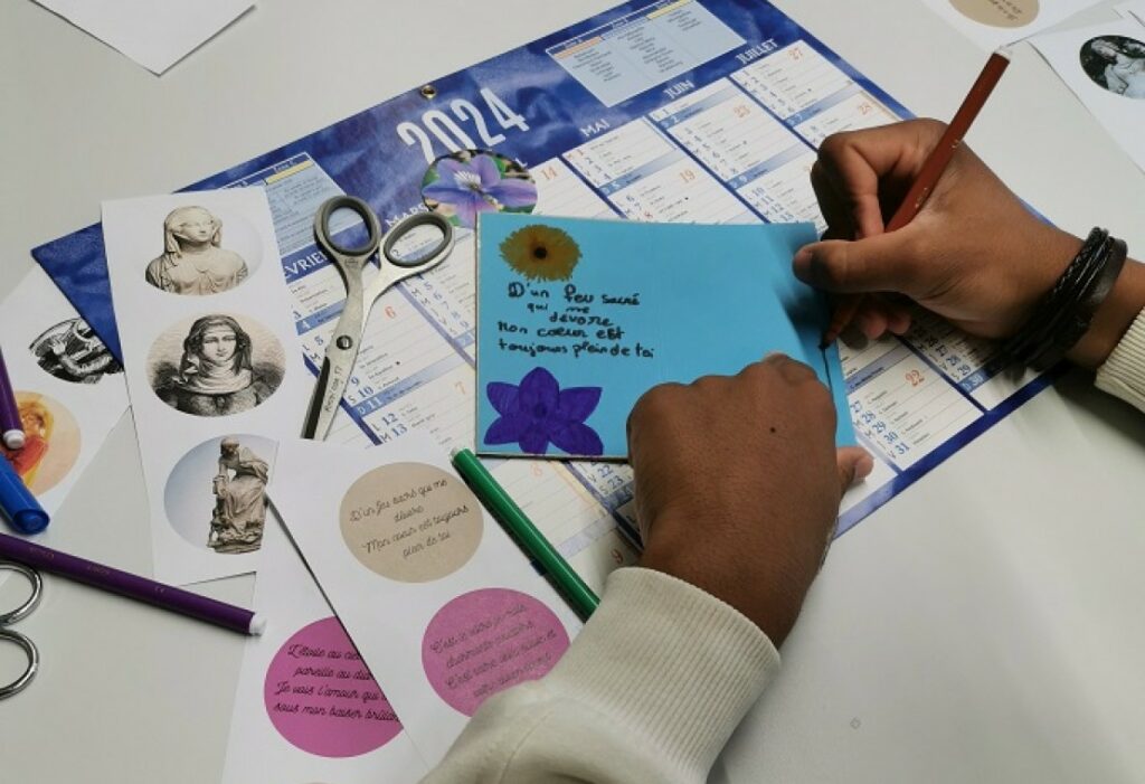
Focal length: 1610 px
Q: Need to know how long the light blue paper card is before moving on. I need it in cm.
A: Looks like 15.1 cm.
Q: How much does the purple flower cutout @ column 543, row 414 measure along its longest side (cm)?
A: 4.9 cm.
Q: Do you know how wide the orange wooden pencil is (cm)?
A: Probably around 0.9 cm.
